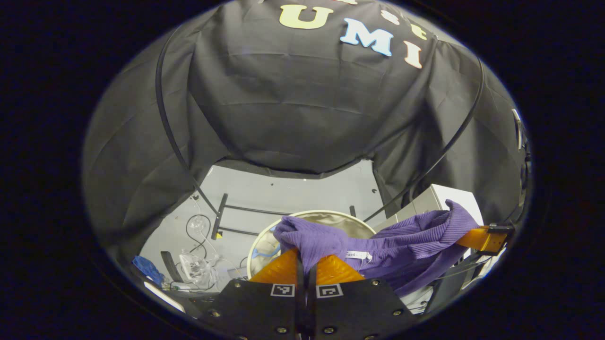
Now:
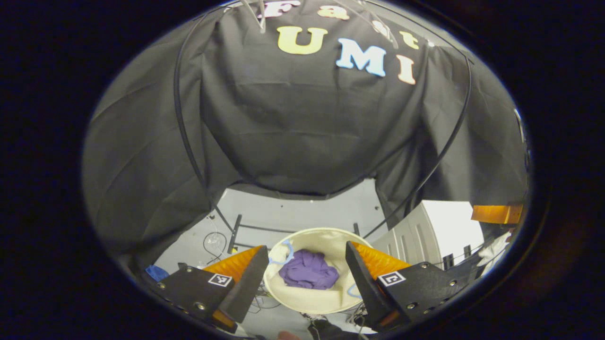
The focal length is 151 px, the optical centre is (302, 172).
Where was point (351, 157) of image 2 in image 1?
[350, 135]
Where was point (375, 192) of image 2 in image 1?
[372, 175]
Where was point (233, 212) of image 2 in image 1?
[219, 191]
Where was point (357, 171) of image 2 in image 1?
[355, 150]
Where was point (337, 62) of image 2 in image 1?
[341, 38]
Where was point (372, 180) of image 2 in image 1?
[369, 161]
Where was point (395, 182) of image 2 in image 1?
[394, 165]
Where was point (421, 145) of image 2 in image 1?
[423, 129]
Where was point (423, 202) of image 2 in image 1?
[433, 185]
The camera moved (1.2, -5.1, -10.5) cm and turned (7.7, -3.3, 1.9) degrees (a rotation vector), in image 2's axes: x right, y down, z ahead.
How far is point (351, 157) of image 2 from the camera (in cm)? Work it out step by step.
Same point in image 1: (350, 135)
Lens distortion: too large to triangulate
Depth ≈ 114.6 cm
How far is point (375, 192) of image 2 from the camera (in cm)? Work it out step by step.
Same point in image 1: (372, 175)
Lens distortion: too large to triangulate
Depth ≈ 134.0 cm
